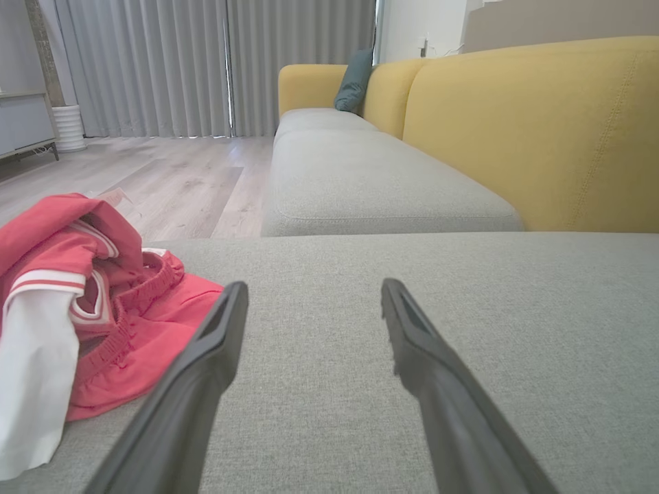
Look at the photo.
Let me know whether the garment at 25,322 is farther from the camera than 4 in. Yes.
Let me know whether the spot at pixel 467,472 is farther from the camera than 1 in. Yes.
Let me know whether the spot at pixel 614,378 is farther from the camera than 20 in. No.
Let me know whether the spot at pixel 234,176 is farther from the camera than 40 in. Yes.
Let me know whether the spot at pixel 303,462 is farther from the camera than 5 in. Yes.
